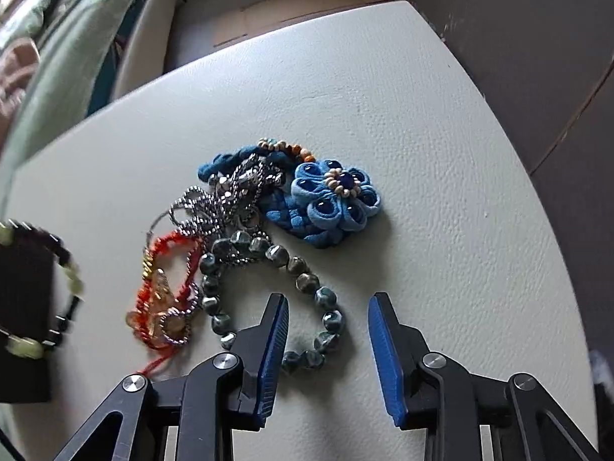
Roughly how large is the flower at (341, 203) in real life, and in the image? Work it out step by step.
Actual size ≈ 3.7 cm
Endpoints: (312, 162), (361, 230)
Size in the image = √((361 − 312)² + (230 − 162)²) = 84 px
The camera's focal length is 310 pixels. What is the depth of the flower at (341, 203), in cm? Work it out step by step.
Depth = focal length × actual size ÷ size in the image = 310 × 3.7 ÷ 84 = 13.7 cm
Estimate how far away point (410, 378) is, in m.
0.072
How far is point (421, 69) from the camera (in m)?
0.160
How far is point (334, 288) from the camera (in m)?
0.130
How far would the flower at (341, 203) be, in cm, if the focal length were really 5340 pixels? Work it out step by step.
Depth = focal length × actual size ÷ size in the image = 5340 × 3.7 ÷ 84 = 235.2 cm
